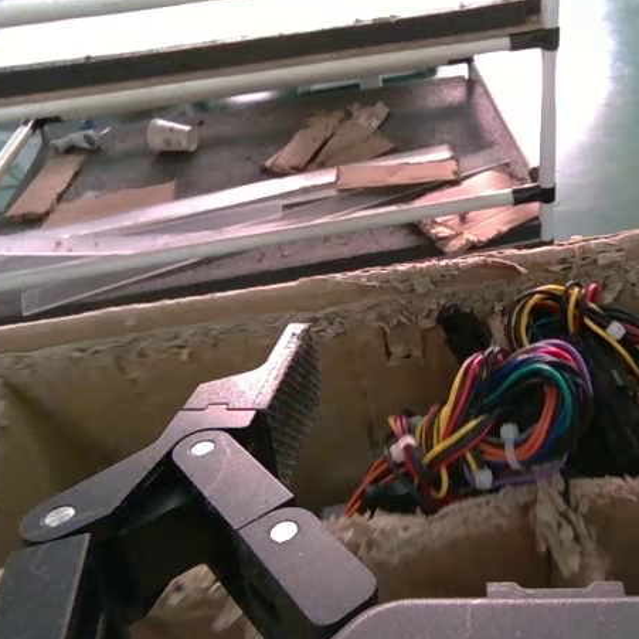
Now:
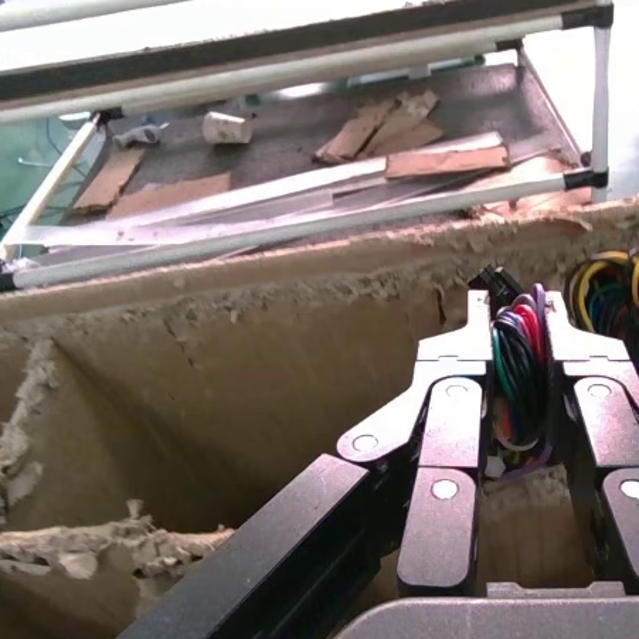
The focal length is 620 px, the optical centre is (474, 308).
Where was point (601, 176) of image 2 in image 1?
[548, 191]
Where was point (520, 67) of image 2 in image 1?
[471, 80]
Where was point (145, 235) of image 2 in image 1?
[84, 246]
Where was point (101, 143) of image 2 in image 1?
[37, 147]
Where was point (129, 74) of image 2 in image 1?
[68, 83]
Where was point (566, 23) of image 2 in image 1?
[513, 44]
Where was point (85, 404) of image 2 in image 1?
[34, 441]
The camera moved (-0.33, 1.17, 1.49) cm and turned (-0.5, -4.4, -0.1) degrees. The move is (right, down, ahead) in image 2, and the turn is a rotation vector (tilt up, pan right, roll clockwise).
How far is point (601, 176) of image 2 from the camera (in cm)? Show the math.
Match in image 1: (548, 191)
Lens distortion: small
Without the rotation = (548, 191) rotated by (0.5, 4.4, 0.1) degrees = (597, 184)
Parallax in y = 184 − 176 = 8 px, too small to triangulate
Estimated depth ≈ 105.2 cm
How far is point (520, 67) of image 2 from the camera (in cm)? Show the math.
Match in image 1: (471, 80)
Lens distortion: small
Without the rotation = (471, 80) rotated by (0.5, 4.4, 0.1) degrees = (519, 73)
Parallax in y = 73 − 67 = 6 px, too small to triangulate
Estimated depth ≈ 151.5 cm
